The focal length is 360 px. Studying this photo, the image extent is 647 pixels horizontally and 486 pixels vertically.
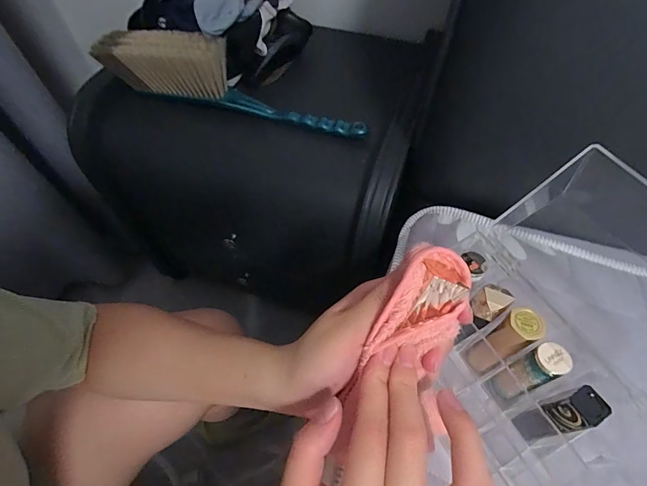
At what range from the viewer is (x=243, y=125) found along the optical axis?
1.859 ft

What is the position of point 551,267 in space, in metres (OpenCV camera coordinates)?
(0.236, 0.025, 0.375)

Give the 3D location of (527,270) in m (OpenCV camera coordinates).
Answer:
(0.207, 0.028, 0.369)

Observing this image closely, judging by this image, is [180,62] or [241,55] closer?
[180,62]

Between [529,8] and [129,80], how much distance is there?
1.743ft

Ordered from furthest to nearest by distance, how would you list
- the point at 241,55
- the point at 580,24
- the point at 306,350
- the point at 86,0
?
the point at 86,0 → the point at 241,55 → the point at 580,24 → the point at 306,350

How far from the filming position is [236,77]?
1.993ft

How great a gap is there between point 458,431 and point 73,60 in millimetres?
869

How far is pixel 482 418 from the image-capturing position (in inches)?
11.59

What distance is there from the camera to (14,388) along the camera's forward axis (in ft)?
0.831

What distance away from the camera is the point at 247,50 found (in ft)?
1.767

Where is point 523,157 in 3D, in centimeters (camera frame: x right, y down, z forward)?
(23.8, -10.1, 43.1)

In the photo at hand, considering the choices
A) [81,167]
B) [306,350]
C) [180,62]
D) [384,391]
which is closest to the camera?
[384,391]

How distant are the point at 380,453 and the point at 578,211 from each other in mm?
366

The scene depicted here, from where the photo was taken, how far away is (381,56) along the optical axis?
2.219 ft

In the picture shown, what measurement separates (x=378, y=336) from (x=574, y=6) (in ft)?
1.163

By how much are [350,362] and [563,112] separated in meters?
0.374

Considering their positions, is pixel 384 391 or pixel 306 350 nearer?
pixel 384 391

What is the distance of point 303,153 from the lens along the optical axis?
0.577 meters

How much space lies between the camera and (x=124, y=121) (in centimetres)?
60.5

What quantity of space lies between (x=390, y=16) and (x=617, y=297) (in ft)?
2.670

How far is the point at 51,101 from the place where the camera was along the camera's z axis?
0.587m

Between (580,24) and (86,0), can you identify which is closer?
(580,24)
